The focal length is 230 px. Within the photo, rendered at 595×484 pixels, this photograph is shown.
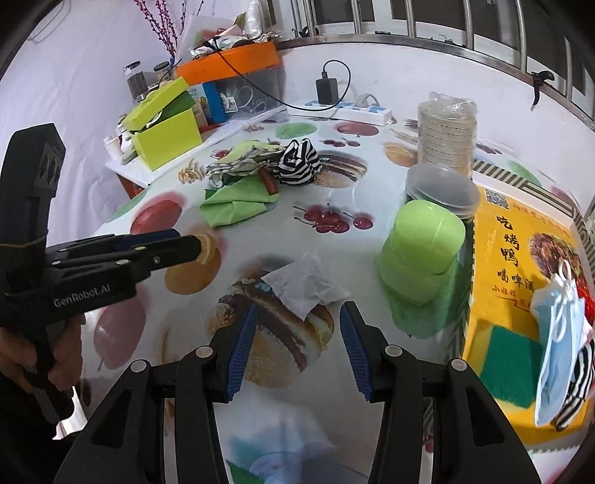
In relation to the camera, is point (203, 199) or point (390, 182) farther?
point (203, 199)

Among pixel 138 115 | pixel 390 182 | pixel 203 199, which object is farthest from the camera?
pixel 138 115

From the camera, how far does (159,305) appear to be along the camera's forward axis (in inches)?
7.15

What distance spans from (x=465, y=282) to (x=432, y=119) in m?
0.145

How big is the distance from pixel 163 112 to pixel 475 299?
598 mm

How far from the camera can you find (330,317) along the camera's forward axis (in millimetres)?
159

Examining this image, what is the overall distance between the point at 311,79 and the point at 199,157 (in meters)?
0.419

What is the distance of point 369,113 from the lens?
15.83 inches

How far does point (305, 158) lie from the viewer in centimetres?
24.3

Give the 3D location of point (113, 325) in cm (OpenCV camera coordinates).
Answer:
(-18.7, 7.8, 17.0)

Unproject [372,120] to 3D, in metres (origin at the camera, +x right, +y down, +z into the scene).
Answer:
(0.160, -0.272, 0.407)

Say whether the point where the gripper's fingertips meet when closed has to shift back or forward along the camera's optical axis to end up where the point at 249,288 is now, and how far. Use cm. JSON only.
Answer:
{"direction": "forward", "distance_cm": 5.5}

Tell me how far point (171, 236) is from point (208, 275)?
0.049 meters

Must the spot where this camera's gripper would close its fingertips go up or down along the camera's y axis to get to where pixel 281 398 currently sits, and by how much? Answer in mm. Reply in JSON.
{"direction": "down", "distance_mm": 58}

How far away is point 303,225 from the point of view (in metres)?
0.225

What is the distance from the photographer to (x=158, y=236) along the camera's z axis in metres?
0.167

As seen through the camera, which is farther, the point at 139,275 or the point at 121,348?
the point at 121,348

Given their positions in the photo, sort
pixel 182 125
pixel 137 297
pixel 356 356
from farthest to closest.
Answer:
pixel 182 125, pixel 137 297, pixel 356 356

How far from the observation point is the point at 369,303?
6.34 inches

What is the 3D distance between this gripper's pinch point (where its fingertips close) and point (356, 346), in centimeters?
5.1

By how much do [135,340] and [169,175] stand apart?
29.0cm

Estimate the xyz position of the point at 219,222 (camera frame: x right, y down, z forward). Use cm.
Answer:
(-8.3, -3.0, 23.7)

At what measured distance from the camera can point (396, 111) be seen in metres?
0.454

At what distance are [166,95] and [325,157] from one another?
1.254 feet

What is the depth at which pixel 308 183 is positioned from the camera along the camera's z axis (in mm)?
273

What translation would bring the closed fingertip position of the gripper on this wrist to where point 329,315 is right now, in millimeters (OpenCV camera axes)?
(23, 11, 31)

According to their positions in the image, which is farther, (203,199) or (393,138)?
(393,138)
